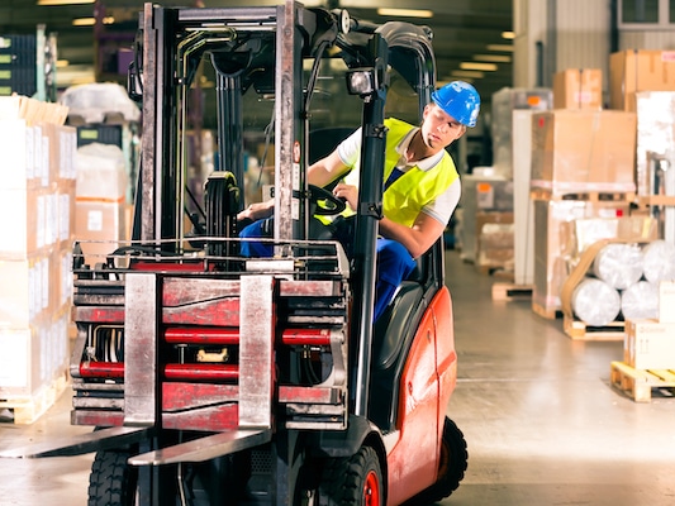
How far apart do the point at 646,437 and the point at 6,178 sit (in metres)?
3.87

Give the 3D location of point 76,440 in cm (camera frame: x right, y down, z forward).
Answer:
(-73, 52, 356)

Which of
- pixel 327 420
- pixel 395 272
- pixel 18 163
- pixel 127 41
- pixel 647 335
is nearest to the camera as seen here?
pixel 327 420

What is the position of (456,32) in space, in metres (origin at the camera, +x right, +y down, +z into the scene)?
(2.73, -5.08, 29.47)

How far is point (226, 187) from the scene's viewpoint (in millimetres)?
4221

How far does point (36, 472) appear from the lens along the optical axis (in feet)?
20.5

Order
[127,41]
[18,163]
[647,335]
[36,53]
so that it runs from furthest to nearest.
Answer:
1. [127,41]
2. [36,53]
3. [647,335]
4. [18,163]

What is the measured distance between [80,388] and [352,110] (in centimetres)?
299

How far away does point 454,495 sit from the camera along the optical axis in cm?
588

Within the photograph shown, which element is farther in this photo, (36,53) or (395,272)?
(36,53)

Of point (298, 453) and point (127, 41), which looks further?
point (127, 41)

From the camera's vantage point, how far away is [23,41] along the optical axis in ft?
33.5

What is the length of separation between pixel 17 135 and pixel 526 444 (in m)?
3.29

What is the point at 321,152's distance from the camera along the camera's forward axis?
5.20 meters

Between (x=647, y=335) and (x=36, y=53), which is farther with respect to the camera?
(x=36, y=53)

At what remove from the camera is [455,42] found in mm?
30625

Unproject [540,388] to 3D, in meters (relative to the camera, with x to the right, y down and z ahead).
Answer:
(1.38, 0.92, 8.72)

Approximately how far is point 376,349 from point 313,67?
1149mm

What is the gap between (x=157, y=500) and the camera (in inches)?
159

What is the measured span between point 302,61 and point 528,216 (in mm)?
10047

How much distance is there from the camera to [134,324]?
12.6 ft

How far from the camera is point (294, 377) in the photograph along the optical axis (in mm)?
4124

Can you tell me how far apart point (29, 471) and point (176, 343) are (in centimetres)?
269
